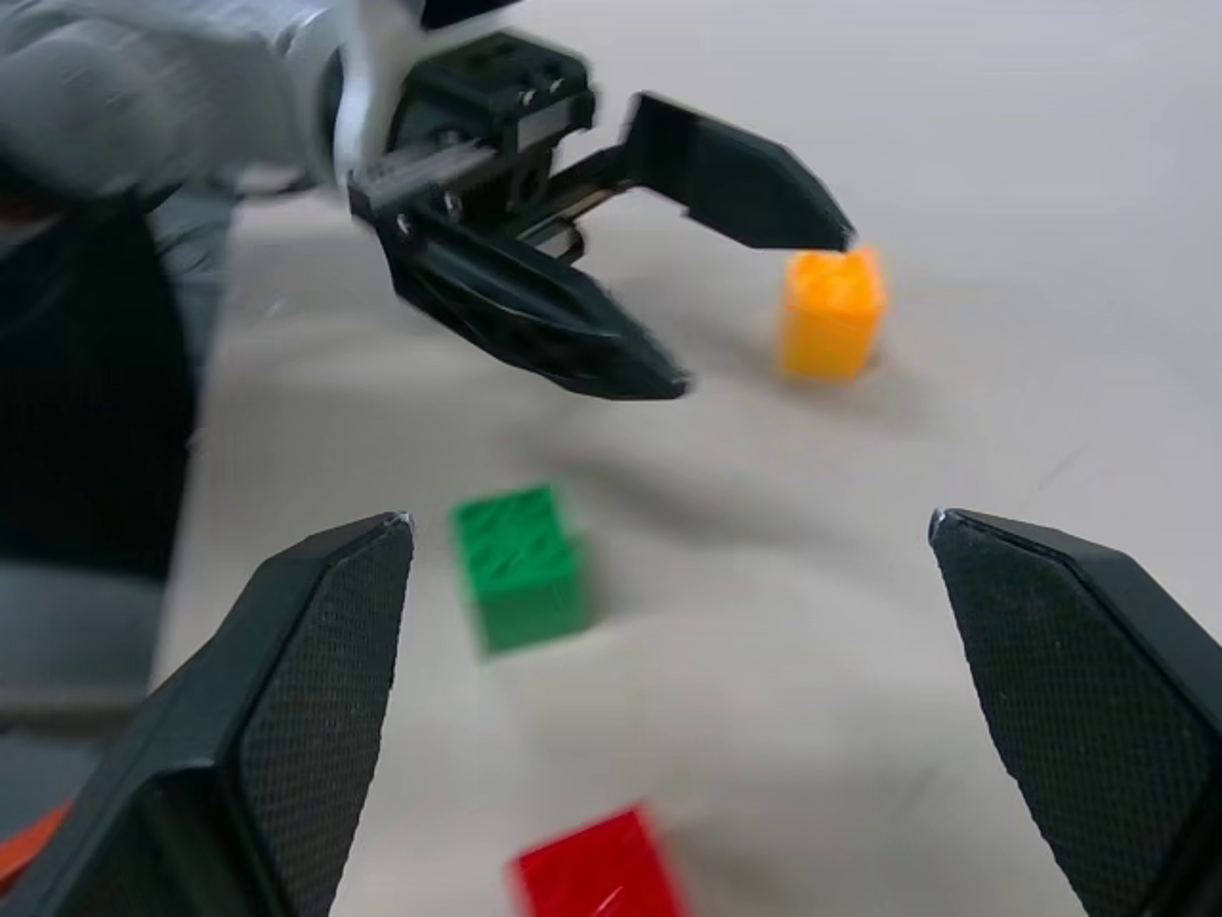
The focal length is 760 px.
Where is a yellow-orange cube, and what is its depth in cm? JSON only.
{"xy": [833, 306], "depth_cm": 25.4}
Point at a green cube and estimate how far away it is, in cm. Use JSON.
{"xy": [516, 545], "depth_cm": 19.0}
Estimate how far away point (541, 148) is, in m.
0.211
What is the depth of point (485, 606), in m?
0.188
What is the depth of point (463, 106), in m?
0.192
